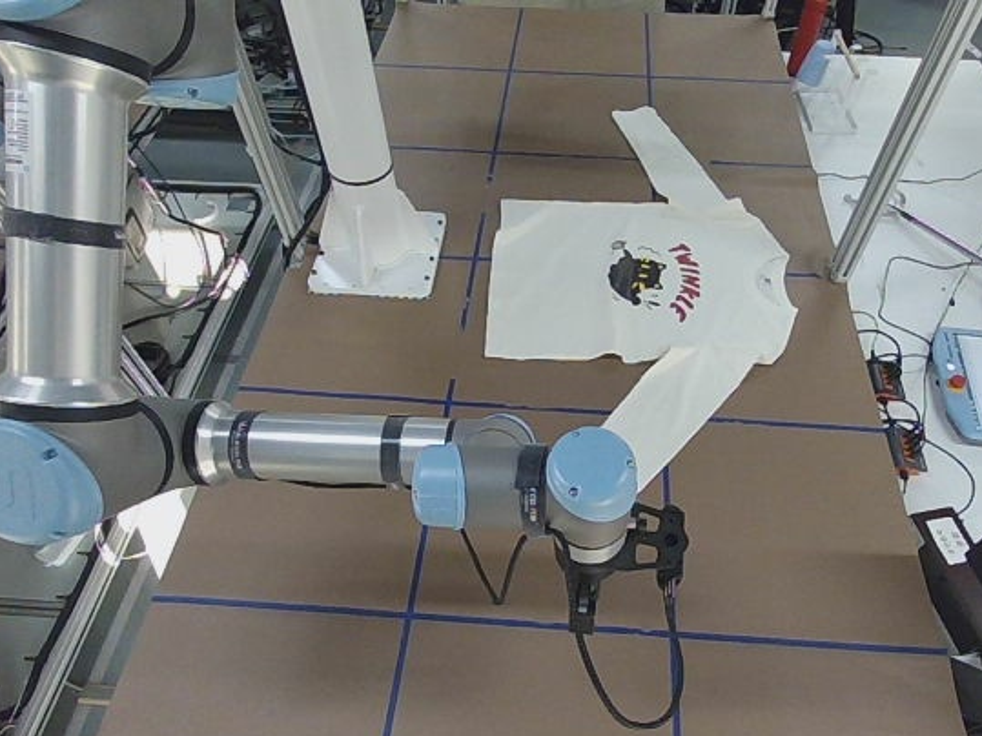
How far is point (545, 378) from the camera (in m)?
1.286
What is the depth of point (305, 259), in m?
1.457
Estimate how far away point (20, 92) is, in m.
0.527
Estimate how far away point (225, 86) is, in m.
0.671
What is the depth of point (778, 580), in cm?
105.6
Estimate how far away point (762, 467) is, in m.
1.174
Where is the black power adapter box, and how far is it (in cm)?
(966, 600), 107.6 cm
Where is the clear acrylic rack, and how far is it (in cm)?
(826, 88), 195.6 cm
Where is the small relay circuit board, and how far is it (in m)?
(886, 376), 1.373 m
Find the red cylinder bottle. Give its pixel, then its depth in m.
(808, 30), 2.004 m
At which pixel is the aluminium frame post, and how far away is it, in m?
(959, 30), 1.013 m
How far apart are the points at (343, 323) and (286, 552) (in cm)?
50.1
